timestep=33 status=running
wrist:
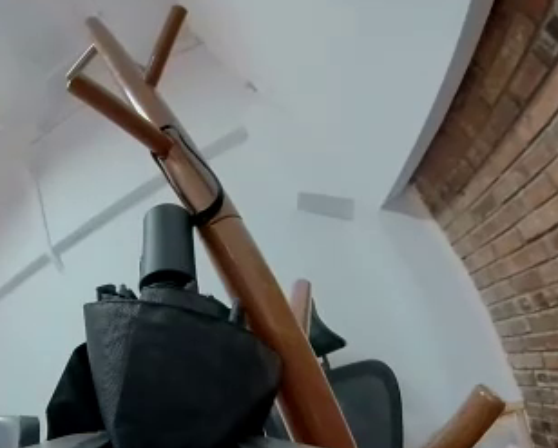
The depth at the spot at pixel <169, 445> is 65mm.
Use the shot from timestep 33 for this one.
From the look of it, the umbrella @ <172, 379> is 76mm from the camera.
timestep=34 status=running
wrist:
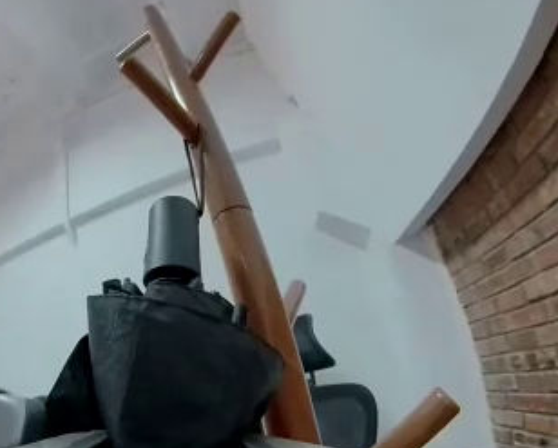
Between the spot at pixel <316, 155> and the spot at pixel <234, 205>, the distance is 1223mm.
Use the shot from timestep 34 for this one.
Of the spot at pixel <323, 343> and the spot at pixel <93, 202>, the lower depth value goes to the spot at pixel <323, 343>.
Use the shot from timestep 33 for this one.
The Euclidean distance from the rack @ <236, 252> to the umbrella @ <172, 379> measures 92mm.
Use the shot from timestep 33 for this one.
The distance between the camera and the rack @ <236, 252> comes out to 160mm.
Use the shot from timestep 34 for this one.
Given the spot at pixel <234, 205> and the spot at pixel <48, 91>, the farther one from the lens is the spot at pixel <48, 91>.
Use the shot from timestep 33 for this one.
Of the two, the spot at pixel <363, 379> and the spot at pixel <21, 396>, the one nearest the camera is the spot at pixel <363, 379>.
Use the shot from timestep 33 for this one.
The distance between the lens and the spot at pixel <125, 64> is 270mm.
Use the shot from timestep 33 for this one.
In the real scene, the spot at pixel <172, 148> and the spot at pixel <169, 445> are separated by 192mm, point to point.
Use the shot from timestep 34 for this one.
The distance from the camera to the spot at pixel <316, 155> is 1365mm.
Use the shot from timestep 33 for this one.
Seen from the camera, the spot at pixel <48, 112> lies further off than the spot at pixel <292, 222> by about 392mm.
